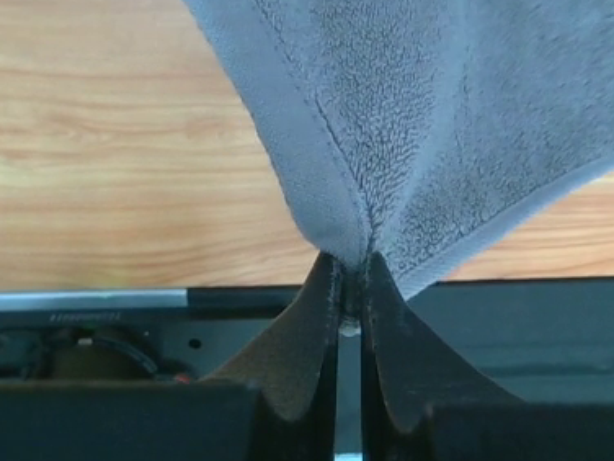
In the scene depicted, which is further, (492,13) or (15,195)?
(15,195)

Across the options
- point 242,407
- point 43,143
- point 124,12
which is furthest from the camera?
point 43,143

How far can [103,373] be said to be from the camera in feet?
0.970

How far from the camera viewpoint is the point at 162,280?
31.6cm

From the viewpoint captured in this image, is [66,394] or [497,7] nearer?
[66,394]

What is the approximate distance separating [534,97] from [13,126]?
0.210 meters

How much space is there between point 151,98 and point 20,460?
0.245 metres

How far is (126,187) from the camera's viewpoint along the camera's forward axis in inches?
11.31

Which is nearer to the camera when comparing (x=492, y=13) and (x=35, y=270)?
(x=492, y=13)

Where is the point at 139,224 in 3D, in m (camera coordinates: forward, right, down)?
(0.299, -0.076, -0.003)

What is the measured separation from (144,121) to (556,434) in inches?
10.12

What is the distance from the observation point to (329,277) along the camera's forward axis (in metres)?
0.122

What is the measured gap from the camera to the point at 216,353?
0.333m

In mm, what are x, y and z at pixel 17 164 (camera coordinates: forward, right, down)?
(282, -124, -29)

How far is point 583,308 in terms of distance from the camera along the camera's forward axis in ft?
1.056

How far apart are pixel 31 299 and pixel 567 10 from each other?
0.899 feet

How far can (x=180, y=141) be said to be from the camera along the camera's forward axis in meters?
0.275

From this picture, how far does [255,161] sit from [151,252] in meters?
0.070

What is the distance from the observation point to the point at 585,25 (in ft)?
0.713

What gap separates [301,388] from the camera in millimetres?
74

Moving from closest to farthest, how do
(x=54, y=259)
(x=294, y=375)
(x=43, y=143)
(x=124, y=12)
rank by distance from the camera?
1. (x=294, y=375)
2. (x=124, y=12)
3. (x=43, y=143)
4. (x=54, y=259)

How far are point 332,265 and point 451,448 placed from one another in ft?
0.320

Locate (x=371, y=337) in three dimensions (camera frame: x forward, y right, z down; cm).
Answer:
(9.3, 0.9, 1.5)
